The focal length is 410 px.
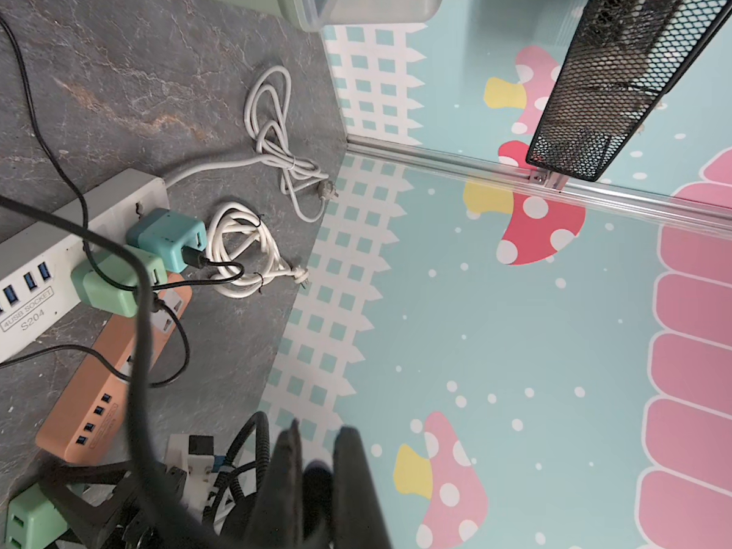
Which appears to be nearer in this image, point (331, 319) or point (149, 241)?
point (149, 241)

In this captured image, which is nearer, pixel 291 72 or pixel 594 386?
pixel 291 72

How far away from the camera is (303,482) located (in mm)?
89

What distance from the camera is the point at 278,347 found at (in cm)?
85.6

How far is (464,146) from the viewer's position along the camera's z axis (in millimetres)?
868

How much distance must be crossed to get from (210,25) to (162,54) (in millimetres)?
74

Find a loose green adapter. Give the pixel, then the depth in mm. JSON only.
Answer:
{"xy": [33, 518], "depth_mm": 288}

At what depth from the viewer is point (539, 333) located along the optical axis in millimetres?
817

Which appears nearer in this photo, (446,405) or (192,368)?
(192,368)

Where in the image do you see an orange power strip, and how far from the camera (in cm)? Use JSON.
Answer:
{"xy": [112, 379], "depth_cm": 32.1}

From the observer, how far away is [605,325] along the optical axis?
80.9cm

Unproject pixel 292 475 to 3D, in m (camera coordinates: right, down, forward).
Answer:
(-0.015, 0.035, 0.081)

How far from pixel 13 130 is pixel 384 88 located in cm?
65.2

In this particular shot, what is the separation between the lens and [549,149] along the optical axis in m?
0.51

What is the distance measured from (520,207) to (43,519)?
866 mm

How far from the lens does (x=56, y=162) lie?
244 mm

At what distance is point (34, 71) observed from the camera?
8.57 inches

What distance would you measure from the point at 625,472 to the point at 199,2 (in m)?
0.87

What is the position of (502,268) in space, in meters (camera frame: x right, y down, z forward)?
(0.265, -0.017, 0.856)
